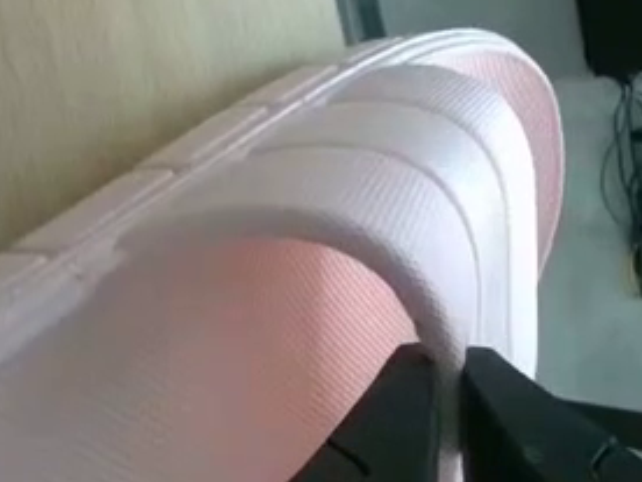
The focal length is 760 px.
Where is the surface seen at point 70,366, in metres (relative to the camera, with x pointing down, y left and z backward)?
(0.021, 0.041, -0.128)

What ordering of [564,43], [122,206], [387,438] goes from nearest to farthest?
1. [387,438]
2. [122,206]
3. [564,43]

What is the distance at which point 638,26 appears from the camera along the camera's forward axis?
214.5 cm

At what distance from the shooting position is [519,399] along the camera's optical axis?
0.09 meters

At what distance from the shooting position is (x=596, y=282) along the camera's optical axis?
2.38 metres

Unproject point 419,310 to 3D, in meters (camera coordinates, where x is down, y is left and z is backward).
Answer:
(0.009, -0.013, -0.098)

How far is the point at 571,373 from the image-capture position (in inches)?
88.72

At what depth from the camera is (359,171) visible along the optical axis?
11.1cm

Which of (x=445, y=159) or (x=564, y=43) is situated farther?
(x=564, y=43)

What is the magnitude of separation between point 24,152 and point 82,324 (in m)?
0.03

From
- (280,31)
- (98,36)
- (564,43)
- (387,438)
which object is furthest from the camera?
(564,43)

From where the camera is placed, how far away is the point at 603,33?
2217mm

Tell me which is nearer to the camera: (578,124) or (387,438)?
(387,438)

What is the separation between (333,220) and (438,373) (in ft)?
0.08

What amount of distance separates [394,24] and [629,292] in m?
1.50

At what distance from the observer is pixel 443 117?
0.13m

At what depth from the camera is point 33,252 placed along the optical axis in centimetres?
11.9

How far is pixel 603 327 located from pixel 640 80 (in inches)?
34.45

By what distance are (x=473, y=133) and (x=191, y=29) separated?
63 millimetres

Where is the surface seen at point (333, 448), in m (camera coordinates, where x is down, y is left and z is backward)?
(0.020, -0.001, -0.073)

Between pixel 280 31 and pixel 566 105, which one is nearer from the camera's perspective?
pixel 280 31

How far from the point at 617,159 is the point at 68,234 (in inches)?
101.67

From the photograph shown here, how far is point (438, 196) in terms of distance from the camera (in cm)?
11.2
